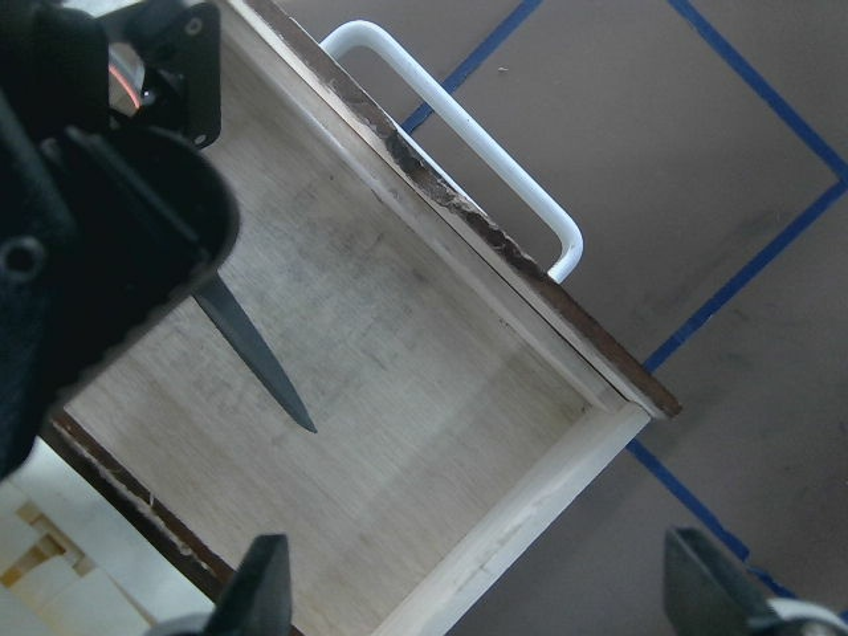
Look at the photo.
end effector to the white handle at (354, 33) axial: 6.1 inches.
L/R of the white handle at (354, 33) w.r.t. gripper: Left.
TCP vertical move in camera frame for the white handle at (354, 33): Up.
